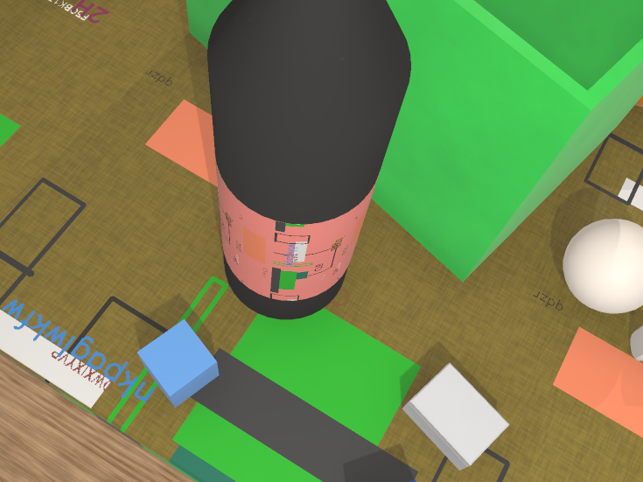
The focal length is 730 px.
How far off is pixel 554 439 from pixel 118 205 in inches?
13.65

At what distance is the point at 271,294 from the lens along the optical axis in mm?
463

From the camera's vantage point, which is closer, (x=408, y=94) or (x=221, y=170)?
(x=221, y=170)

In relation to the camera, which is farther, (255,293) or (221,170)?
(255,293)

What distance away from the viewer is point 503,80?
36.0cm

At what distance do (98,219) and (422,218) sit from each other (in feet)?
0.759

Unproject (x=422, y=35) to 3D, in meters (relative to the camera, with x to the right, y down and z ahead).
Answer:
(0.054, -0.109, 0.384)

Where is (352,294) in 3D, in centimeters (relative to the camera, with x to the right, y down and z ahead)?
(2.2, 3.8, 51.9)

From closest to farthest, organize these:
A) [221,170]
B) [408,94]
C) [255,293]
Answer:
1. [221,170]
2. [408,94]
3. [255,293]

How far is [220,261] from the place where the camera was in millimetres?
520

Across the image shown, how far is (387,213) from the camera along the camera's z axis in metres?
0.548

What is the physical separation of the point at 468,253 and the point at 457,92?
0.457 ft

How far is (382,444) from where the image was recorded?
0.478m

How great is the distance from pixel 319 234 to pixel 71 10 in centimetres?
35.0

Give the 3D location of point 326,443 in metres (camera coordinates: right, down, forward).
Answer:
(0.003, 0.132, 0.475)

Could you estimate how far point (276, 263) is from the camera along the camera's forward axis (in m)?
0.416

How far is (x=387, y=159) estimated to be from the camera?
1.628ft

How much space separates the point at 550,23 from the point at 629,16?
0.227 feet

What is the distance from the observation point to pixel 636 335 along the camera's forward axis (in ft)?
1.682

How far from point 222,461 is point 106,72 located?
0.314 meters

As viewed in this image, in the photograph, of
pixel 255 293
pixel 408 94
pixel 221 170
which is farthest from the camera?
pixel 255 293

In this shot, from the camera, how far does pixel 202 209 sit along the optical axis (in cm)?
53.6
